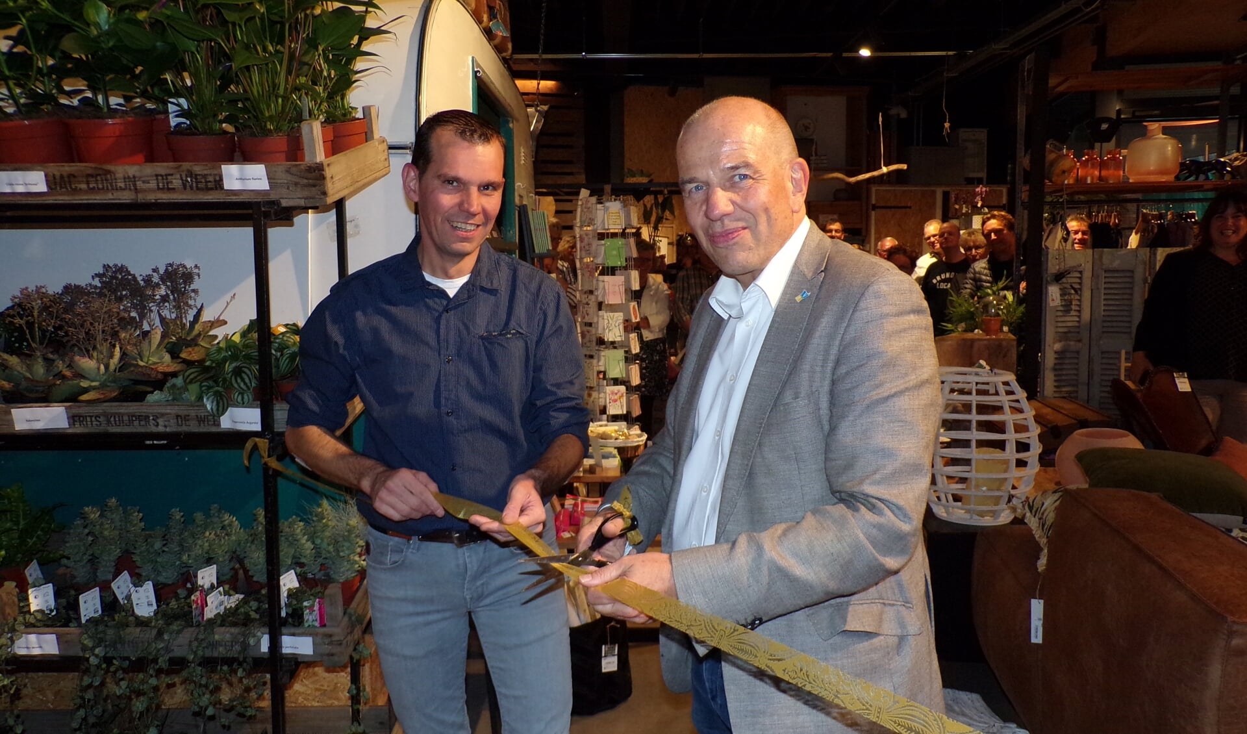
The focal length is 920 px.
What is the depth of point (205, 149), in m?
2.369
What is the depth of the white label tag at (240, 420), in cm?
248.6
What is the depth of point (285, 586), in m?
2.723
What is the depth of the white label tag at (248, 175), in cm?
231.1
